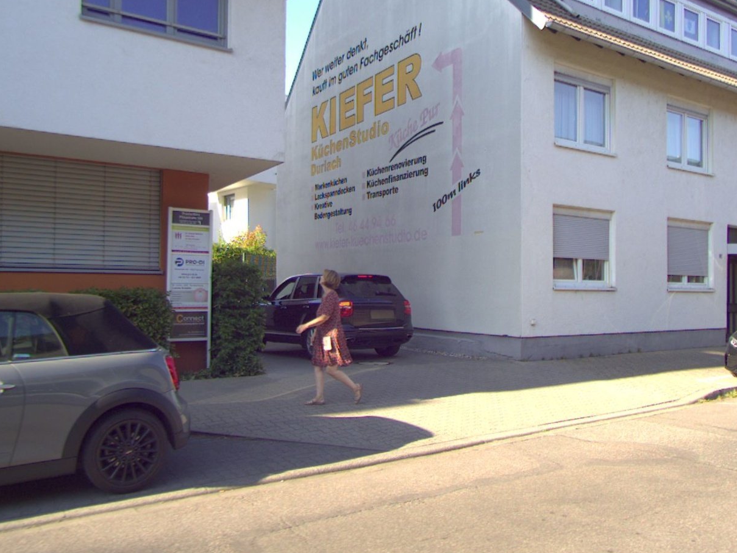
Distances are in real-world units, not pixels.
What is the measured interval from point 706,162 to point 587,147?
15.2ft

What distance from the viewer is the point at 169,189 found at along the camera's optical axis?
30.5 feet

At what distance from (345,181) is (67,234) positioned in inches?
365

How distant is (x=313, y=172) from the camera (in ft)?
60.8

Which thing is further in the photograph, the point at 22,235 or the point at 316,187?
the point at 316,187

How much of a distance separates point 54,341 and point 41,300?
1.05 ft

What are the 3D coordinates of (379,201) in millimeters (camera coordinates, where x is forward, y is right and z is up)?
(15408, 265, 1844)

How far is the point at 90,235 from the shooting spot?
8.80 m

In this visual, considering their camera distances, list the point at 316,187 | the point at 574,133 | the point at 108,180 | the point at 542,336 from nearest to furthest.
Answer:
the point at 108,180, the point at 542,336, the point at 574,133, the point at 316,187

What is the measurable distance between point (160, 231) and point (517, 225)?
21.3 ft

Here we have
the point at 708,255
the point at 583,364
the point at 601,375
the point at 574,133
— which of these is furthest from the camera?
the point at 708,255

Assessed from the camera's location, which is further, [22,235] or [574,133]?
[574,133]

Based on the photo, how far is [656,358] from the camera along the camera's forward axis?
11.5 meters

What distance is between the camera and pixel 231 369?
8.93m

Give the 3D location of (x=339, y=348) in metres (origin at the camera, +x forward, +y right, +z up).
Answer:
(7.57, -0.37, -0.87)

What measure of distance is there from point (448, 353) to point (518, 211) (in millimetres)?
2977

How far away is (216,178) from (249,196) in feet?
64.3

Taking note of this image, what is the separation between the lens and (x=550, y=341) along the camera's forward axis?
12068 millimetres

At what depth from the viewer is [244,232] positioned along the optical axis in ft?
92.5

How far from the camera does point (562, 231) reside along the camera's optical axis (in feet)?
40.7

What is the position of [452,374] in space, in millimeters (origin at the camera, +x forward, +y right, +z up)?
(9090, 1252, -1418)

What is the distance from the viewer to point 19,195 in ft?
27.1

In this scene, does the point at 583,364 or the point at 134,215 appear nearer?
the point at 134,215
